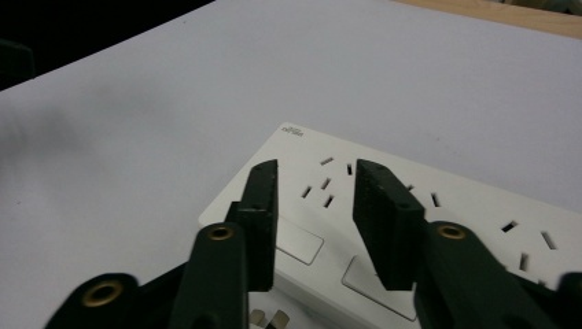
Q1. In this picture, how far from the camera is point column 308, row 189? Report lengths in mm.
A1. It's roughly 155 mm from the lens.

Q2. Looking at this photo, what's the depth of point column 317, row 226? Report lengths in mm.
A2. About 139 mm.

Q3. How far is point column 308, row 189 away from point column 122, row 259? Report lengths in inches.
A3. About 4 in.

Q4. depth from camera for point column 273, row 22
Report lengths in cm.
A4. I'd estimate 36 cm.

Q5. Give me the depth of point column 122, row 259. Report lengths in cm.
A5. Close to 17 cm.

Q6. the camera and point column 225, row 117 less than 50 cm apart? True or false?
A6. true

